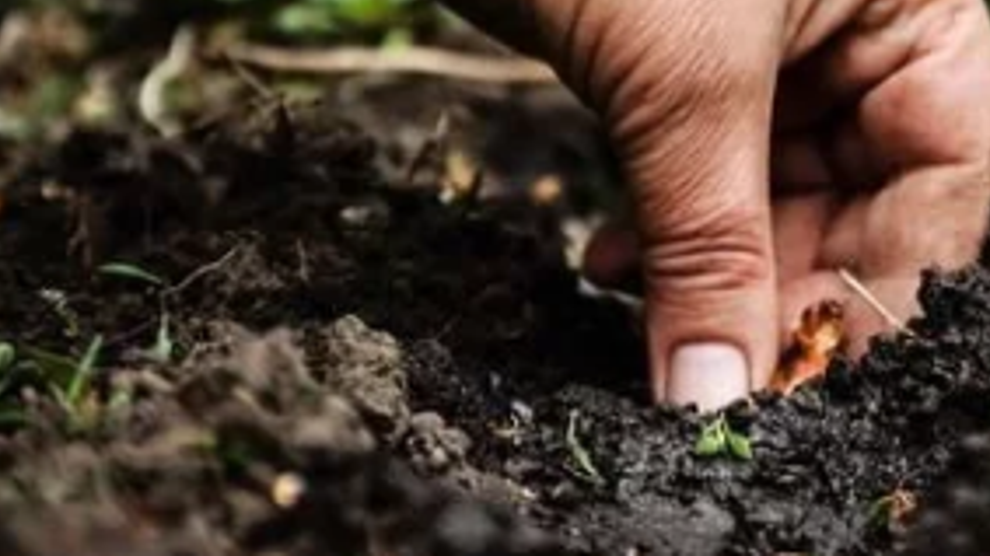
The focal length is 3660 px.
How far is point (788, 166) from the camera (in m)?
0.726
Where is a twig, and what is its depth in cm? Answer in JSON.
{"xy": [393, 64], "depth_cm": 91.9}
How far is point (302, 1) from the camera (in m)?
0.986
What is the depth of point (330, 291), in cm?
66.4
